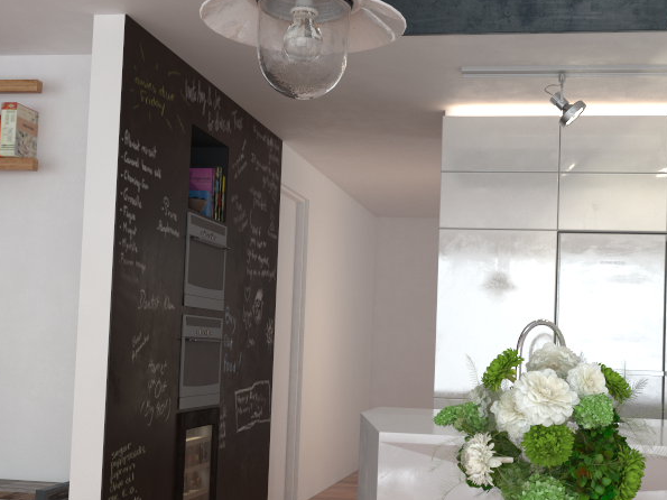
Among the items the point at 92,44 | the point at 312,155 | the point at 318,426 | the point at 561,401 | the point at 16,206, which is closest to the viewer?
the point at 561,401

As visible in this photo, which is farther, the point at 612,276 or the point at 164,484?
the point at 612,276

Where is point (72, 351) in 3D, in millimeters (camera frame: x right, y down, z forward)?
(-1220, 477, 4708)

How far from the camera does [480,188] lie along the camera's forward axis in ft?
17.6

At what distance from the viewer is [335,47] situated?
1.77m

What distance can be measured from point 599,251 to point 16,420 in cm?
304

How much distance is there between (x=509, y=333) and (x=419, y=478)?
1.98 metres

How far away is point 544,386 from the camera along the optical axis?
1574mm

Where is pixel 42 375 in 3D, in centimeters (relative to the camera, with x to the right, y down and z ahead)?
(-137, 59, 473)

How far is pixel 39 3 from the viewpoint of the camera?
4155 millimetres

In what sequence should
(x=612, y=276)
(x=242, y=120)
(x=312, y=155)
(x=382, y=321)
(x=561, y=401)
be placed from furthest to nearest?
1. (x=382, y=321)
2. (x=312, y=155)
3. (x=242, y=120)
4. (x=612, y=276)
5. (x=561, y=401)

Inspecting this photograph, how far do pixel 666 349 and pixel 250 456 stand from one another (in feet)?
8.31

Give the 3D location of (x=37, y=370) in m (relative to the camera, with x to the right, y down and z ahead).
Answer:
(-1.39, 0.57, 4.73)

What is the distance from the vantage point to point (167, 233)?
15.4ft

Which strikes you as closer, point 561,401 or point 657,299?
point 561,401

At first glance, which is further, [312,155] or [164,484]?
[312,155]

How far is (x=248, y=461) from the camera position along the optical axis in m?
5.96

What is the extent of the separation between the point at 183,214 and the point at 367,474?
5.89ft

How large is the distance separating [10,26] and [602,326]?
3209 millimetres

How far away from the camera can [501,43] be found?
14.2ft

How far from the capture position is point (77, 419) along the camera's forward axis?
4.09 metres

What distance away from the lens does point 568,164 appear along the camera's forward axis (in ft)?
17.3

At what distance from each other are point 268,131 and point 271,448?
2175 millimetres
